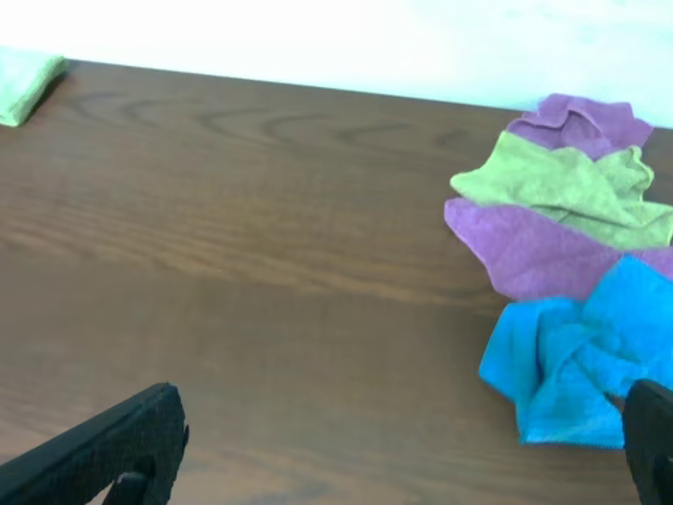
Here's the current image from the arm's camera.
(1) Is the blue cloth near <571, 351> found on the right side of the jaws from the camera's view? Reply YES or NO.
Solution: YES
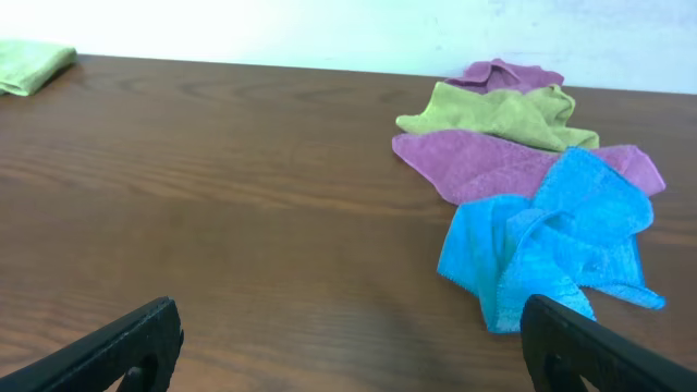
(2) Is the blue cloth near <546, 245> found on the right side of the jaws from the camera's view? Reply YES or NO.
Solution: YES
